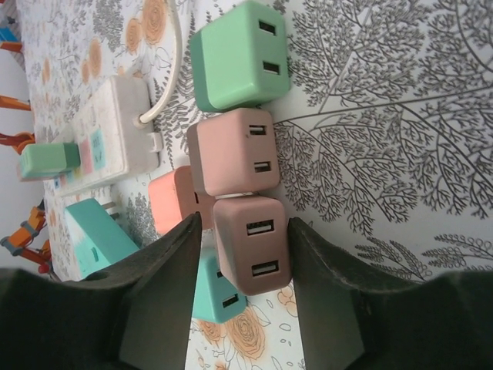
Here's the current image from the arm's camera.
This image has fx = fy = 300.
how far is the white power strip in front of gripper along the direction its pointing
Roughly 9.2 centimeters.
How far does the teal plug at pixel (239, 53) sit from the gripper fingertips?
Roughly 7.8 centimeters.
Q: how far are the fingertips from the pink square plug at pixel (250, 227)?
Roughly 1.7 centimeters.
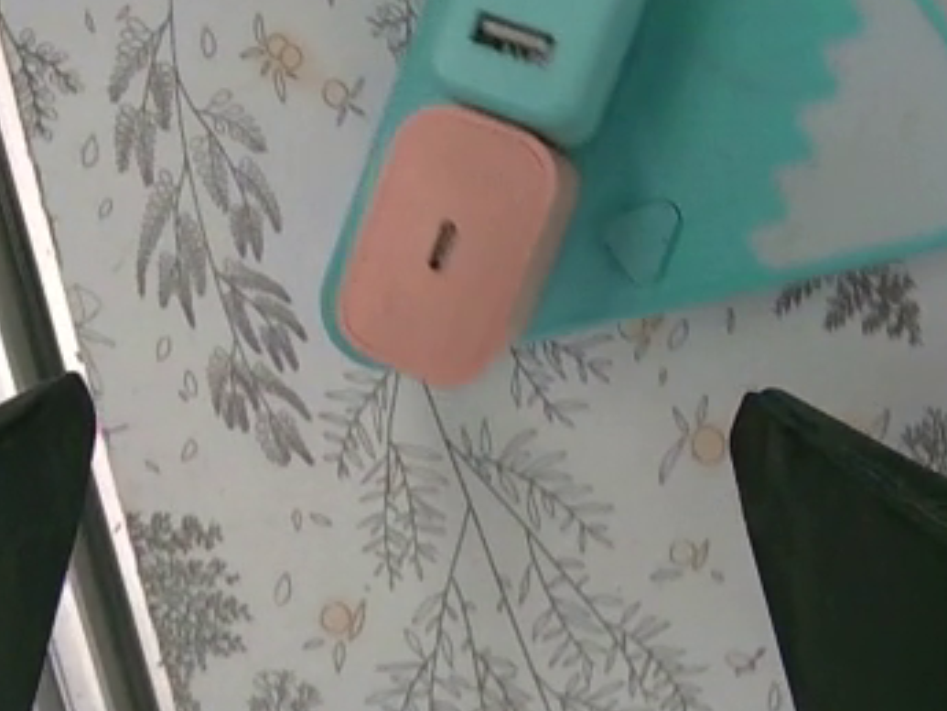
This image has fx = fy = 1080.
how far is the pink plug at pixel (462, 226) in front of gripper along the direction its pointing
Roughly 3.2 centimeters.
